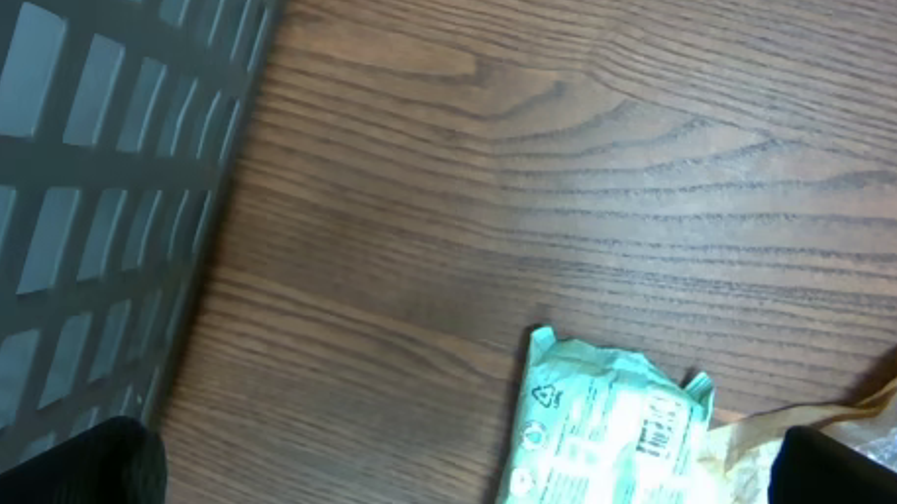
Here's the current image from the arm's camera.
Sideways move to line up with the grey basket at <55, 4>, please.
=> 0.08 m to the left.
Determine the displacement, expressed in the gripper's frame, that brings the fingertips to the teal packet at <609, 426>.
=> 0.06 m to the right, 0.11 m down and 0.13 m forward.
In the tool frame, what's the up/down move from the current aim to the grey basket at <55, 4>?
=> 0.06 m up.
